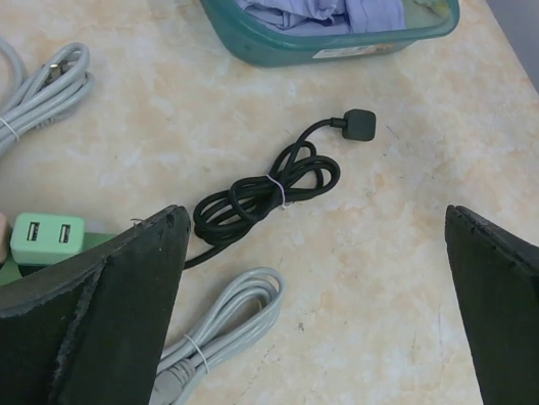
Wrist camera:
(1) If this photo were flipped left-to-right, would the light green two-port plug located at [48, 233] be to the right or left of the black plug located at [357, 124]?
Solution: right
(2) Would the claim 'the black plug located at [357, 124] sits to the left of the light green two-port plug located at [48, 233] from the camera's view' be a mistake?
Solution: yes
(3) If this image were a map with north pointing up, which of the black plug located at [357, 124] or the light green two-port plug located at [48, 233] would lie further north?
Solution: the black plug
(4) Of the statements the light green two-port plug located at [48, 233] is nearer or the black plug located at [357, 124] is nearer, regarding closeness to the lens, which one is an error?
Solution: the black plug is nearer
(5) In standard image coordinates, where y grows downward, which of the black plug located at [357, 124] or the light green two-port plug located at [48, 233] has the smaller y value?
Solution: the black plug
